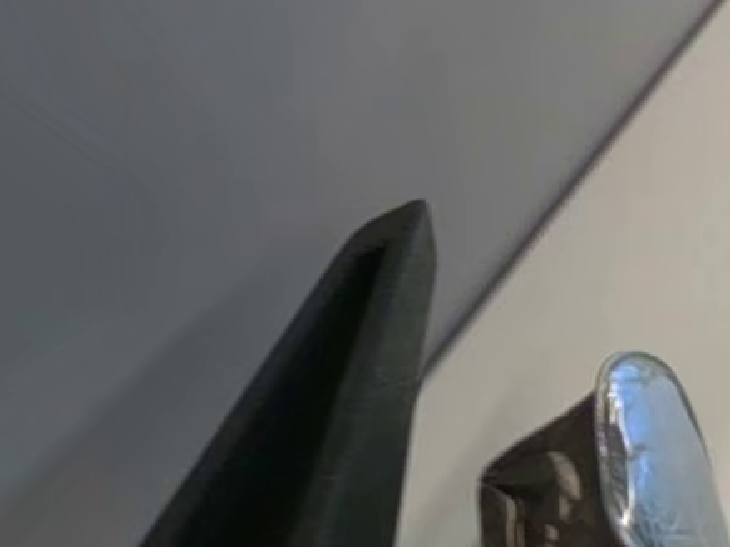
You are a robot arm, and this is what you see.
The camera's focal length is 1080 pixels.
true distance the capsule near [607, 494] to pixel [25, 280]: 7.2 cm
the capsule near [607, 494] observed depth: 13.7 cm
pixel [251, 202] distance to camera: 14.3 cm
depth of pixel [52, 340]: 12.8 cm
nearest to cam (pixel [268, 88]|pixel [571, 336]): pixel [268, 88]
